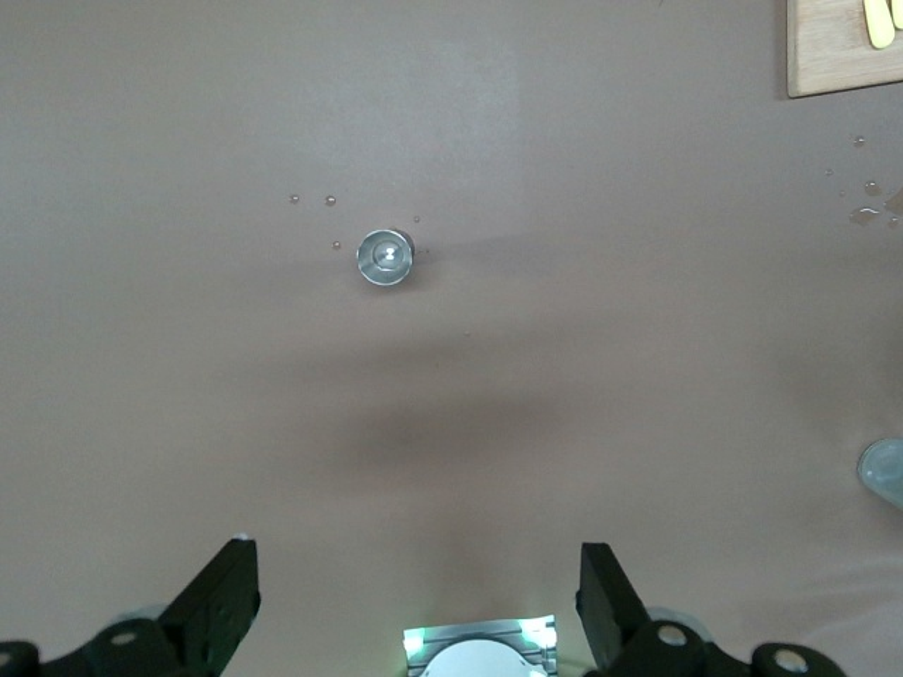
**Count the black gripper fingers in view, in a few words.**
Two black fingers

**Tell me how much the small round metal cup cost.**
Can't tell from the photo.

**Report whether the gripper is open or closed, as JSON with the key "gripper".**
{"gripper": "open"}

**Do I correct left or right to get aligned with the small metal jigger at pixel <381, 260>?**
left

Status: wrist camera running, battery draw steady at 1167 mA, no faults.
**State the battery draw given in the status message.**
The battery draw is 1167 mA.

